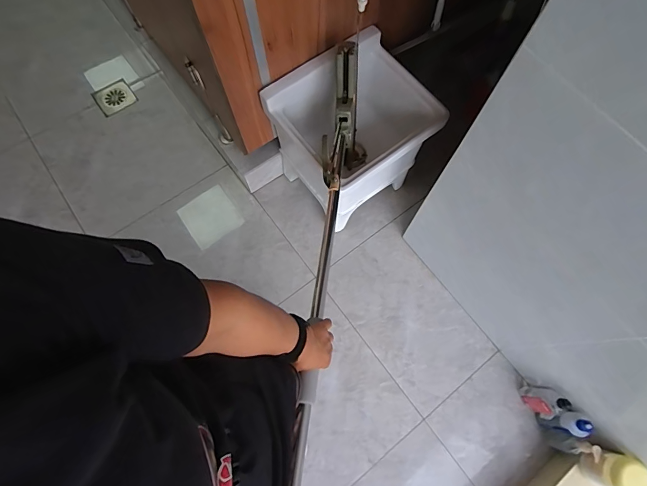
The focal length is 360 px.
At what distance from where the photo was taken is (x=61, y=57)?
1.668 m

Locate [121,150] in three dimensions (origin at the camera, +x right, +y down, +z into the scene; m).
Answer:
(-0.830, -0.382, 1.512)

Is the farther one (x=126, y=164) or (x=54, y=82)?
(x=54, y=82)

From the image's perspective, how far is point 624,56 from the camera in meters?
0.488

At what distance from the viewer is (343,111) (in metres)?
0.977

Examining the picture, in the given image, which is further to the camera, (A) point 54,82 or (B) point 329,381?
(A) point 54,82

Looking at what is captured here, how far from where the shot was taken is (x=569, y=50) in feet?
1.707

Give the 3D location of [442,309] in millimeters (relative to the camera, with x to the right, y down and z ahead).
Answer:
(437, 244, 1319)

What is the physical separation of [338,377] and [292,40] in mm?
1054

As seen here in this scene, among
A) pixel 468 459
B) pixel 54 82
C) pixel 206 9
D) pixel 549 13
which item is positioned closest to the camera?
pixel 549 13

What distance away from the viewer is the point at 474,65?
4.532 feet

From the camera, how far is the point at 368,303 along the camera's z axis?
51.63 inches

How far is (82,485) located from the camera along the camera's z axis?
157 mm

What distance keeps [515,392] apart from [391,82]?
1.138m

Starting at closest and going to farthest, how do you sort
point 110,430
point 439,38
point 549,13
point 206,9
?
point 110,430 → point 549,13 → point 206,9 → point 439,38

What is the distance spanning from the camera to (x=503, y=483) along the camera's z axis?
1.131 m

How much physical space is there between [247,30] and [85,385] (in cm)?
89.1

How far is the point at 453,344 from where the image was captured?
4.204 ft

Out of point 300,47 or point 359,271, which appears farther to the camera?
point 359,271

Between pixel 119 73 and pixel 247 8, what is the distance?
1180 mm

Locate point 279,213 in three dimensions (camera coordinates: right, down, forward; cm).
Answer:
(-17.3, -11.6, 143.7)

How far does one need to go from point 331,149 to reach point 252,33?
332mm

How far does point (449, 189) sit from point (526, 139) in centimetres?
27.6
